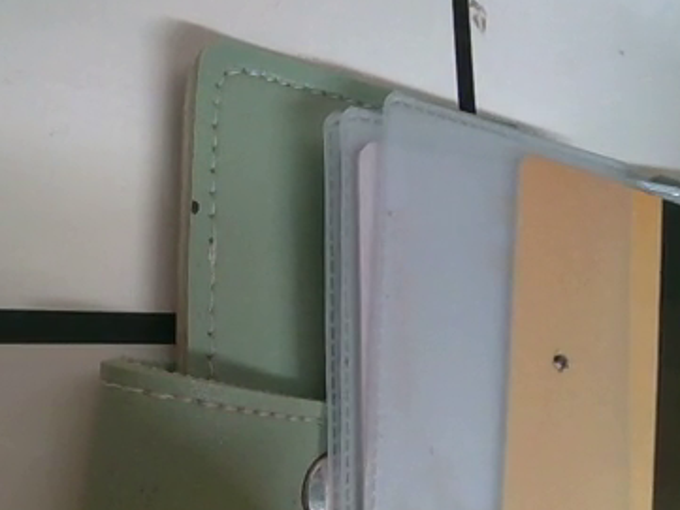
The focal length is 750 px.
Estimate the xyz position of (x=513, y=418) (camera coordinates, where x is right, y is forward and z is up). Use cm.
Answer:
(2.5, 10.7, -2.4)

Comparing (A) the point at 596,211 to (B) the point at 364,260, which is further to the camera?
(A) the point at 596,211

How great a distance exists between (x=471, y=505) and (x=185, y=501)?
41 millimetres

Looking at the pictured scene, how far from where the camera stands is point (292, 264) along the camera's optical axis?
0.327ft

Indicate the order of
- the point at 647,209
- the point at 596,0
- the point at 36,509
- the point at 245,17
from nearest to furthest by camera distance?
1. the point at 36,509
2. the point at 245,17
3. the point at 647,209
4. the point at 596,0

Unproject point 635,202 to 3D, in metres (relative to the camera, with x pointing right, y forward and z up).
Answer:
(0.048, 0.127, 0.008)

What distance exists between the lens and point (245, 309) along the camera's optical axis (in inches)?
3.71

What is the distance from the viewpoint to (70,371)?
8.5 cm

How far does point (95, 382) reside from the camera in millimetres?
87

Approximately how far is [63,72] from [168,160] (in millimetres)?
17

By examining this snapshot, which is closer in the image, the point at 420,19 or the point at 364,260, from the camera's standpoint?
the point at 364,260

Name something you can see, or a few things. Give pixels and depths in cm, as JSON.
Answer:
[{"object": "card holder", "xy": [245, 221], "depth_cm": 9.7}]

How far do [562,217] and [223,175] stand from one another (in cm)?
5.3

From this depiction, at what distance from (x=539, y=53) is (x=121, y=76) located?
0.271 feet

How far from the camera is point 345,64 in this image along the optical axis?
0.118 m

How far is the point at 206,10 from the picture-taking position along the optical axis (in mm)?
105

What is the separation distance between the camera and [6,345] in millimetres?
82

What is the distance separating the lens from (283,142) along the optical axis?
0.338 ft
